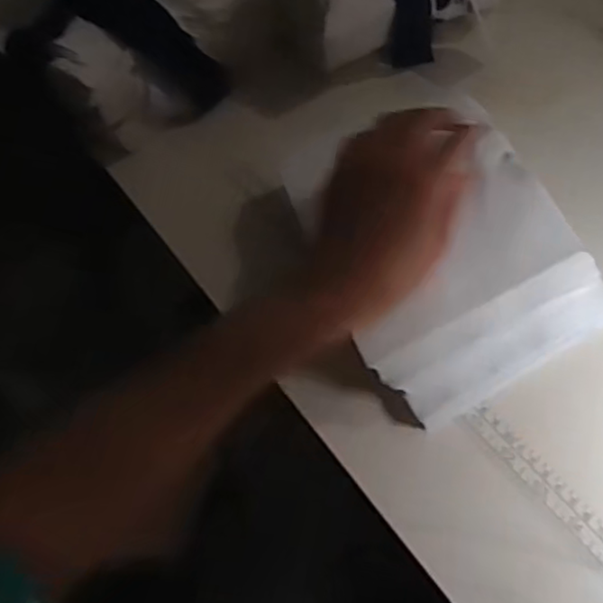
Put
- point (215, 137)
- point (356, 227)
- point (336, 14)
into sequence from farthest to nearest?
point (215, 137)
point (336, 14)
point (356, 227)

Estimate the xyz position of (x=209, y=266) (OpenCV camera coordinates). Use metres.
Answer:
(-0.061, -0.030, 0.491)

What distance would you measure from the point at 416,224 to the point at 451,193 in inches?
1.14

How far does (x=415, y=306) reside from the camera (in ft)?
1.242

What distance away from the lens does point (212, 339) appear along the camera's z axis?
403mm

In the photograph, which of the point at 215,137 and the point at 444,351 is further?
the point at 215,137

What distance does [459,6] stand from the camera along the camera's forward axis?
51.2 centimetres

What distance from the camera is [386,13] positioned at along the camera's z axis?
0.495 m

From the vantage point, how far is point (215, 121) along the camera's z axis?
0.554 meters

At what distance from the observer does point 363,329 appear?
0.381 meters

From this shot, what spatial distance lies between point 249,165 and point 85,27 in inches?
6.61

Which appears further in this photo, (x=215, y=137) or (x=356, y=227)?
(x=215, y=137)

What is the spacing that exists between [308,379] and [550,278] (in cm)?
16.2

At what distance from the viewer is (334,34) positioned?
0.490m

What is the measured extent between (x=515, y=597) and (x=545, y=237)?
0.213 m

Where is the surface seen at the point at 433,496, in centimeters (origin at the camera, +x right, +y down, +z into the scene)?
(8.8, 11.9, 43.6)

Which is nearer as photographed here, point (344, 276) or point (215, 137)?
point (344, 276)

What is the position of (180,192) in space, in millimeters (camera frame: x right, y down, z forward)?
(-90, -90, 528)

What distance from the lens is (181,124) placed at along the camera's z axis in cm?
55.7

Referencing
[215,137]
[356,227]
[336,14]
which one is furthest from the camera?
[215,137]

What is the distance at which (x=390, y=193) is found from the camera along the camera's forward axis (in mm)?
364

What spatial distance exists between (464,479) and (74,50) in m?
0.420
